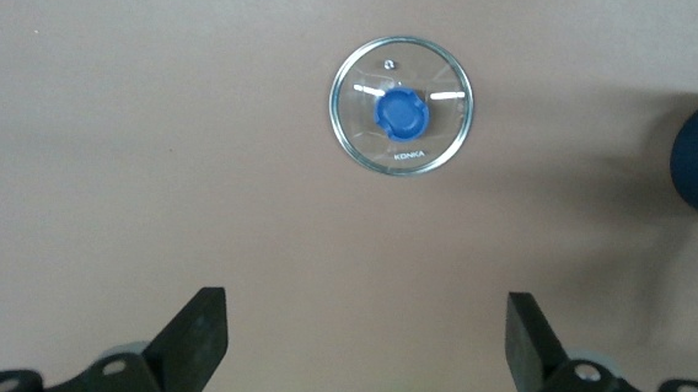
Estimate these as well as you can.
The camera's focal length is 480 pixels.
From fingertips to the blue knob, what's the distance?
0.365 meters

